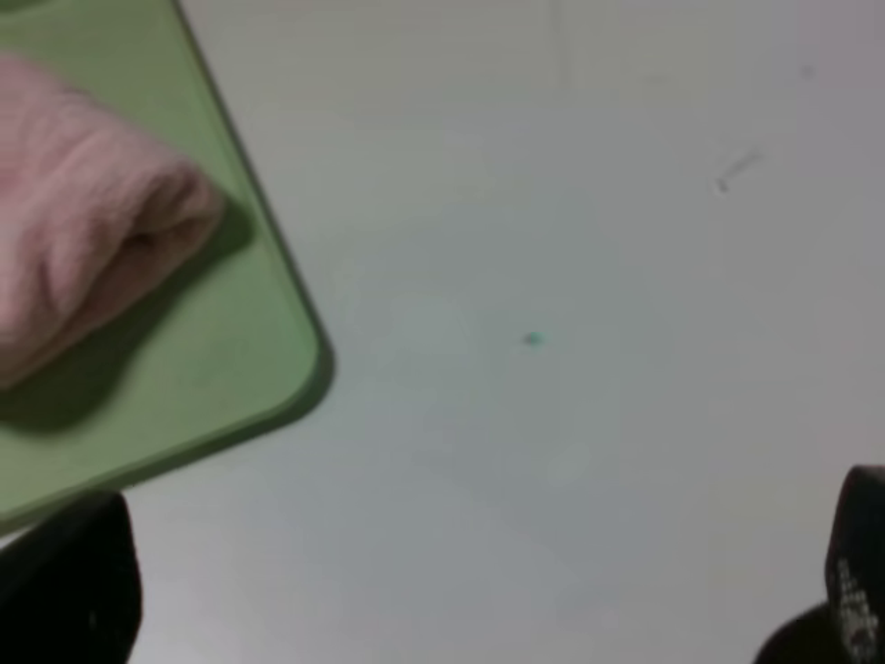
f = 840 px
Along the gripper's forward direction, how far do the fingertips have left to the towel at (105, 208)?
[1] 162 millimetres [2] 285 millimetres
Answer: 2
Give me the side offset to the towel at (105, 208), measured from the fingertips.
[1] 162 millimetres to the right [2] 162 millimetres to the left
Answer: 2
